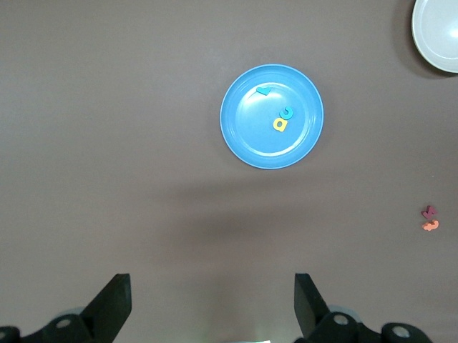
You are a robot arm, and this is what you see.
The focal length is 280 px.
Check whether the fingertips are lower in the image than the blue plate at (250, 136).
yes

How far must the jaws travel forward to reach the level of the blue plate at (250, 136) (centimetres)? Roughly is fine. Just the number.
40

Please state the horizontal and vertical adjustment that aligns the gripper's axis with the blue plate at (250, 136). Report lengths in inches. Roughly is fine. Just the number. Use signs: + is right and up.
(+2, +4)

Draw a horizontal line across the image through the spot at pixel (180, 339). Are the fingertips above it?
yes

